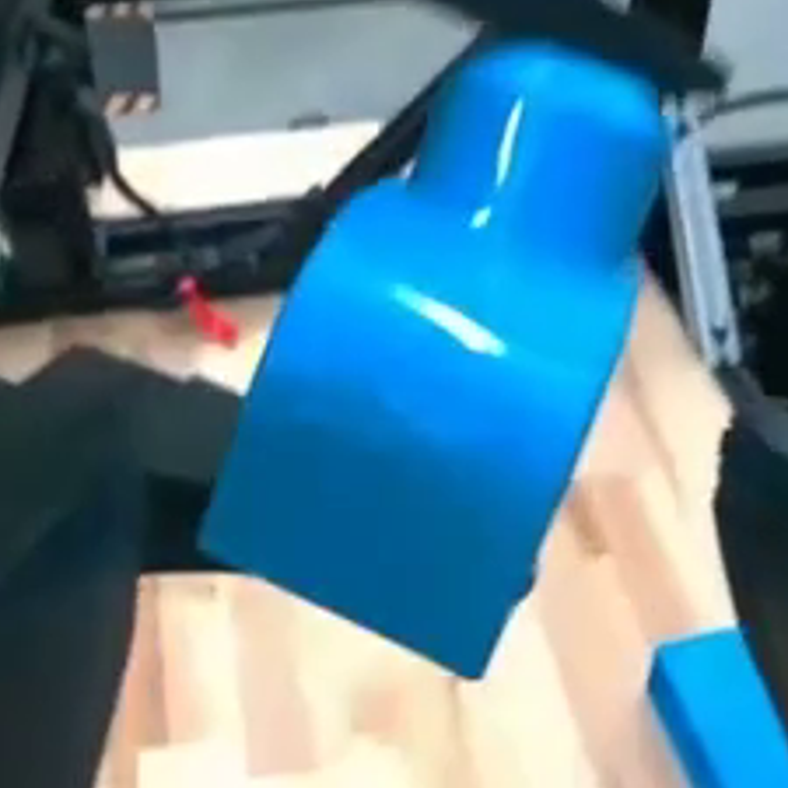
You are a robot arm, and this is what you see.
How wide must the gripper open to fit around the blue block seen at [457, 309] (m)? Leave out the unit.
0.030
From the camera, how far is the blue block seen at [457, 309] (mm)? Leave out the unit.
107
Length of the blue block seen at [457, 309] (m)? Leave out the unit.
0.061
